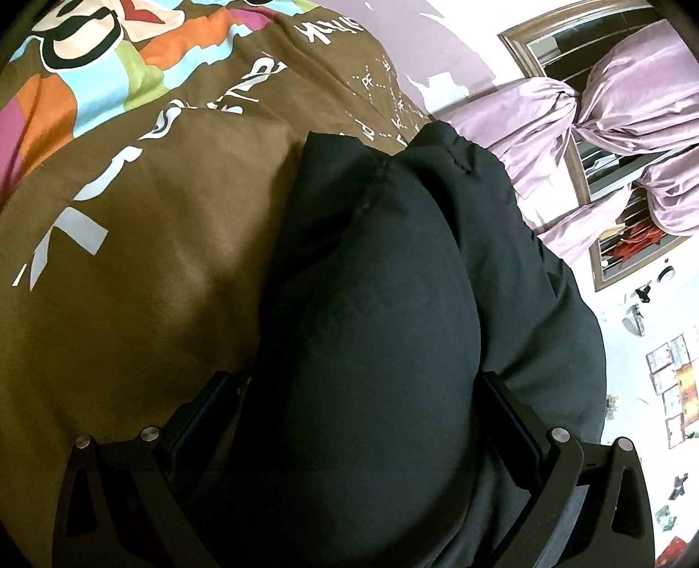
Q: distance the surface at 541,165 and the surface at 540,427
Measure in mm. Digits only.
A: 1120
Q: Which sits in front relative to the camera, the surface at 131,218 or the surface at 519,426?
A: surface at 519,426
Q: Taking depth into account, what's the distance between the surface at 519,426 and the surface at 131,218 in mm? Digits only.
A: 172
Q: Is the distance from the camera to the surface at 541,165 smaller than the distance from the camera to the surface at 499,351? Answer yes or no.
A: no
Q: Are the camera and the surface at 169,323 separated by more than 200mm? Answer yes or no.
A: no
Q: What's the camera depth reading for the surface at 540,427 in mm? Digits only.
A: 65
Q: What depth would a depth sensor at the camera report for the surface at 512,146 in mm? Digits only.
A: 749
